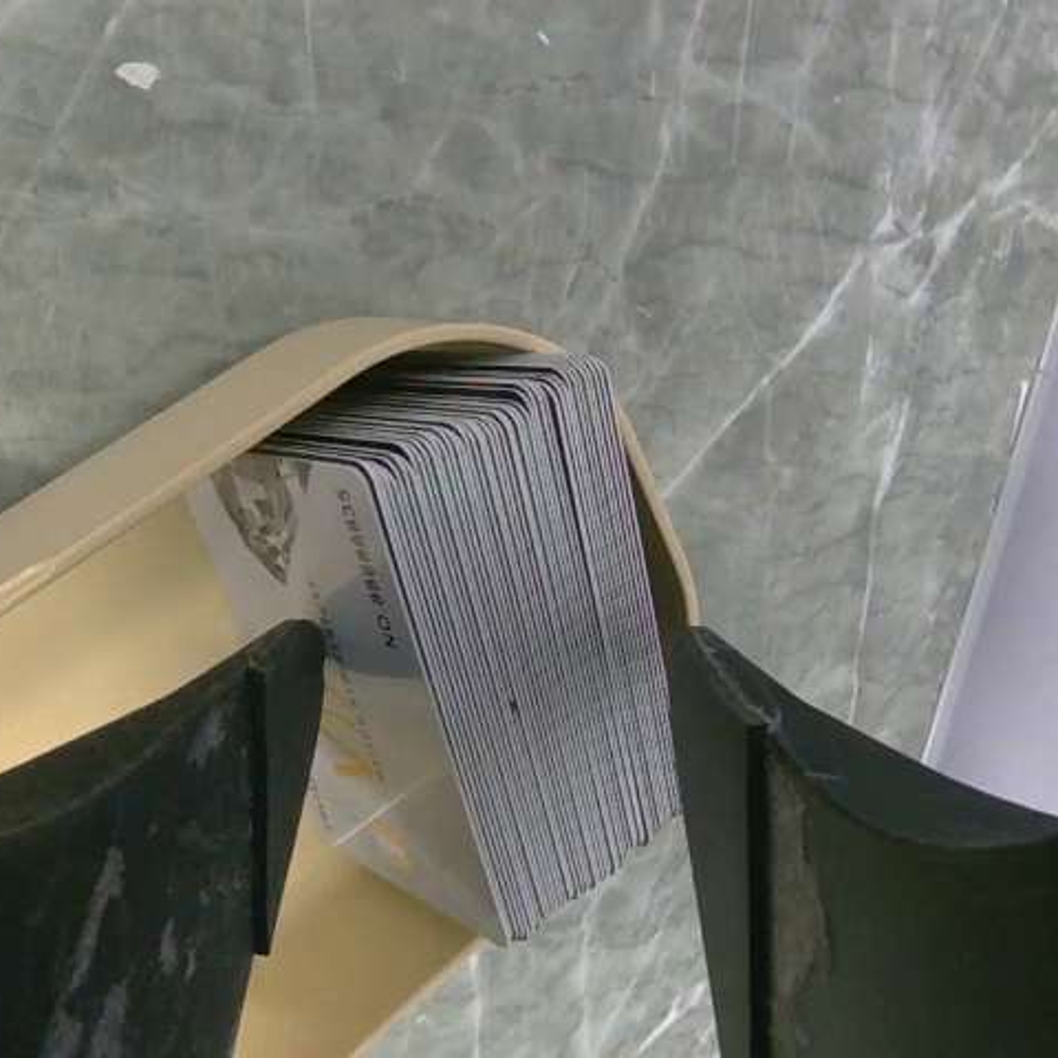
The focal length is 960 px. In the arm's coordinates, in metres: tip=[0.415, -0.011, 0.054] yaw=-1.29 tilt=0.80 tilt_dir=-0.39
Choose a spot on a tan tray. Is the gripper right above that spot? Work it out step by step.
Tan tray: pixel (56, 622)
Where the gripper would land: (494, 644)
Error right in the picture: about -0.057 m
Error up in the picture: about 0.002 m
Picture right, in the arm's axes = (cos(yaw), sin(yaw)) = (cos(-1.29), sin(-1.29)) = (0.277, -0.961)
Picture up, in the arm's axes = (-sin(yaw), cos(yaw)) = (0.961, 0.277)
Move = error right * picture right + error up * picture up = -0.057 * (0.277, -0.961) + 0.002 * (0.961, 0.277) = (-0.014, 0.055) m
Target = tip + move = (0.415, -0.011) + (-0.014, 0.055) = (0.401, 0.044) m
Length of the move = sqrt((-0.014)^2 + 0.055^2) = 0.057 m
Lined up (within 0.02 m)? 0.057 >= 0.02, so no
